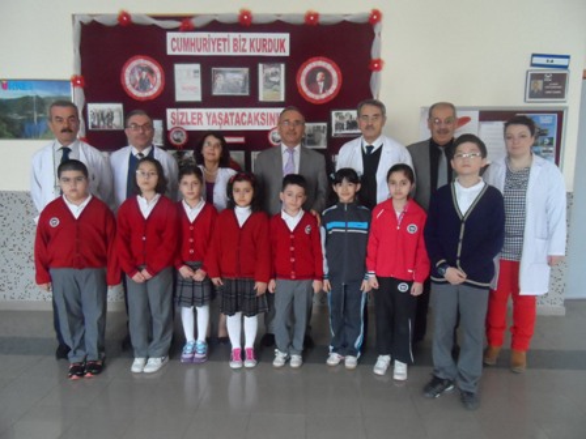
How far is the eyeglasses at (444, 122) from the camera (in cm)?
260.5
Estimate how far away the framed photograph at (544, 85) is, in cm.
329.0
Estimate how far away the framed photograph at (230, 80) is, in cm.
333.5
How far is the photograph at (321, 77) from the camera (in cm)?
330.2
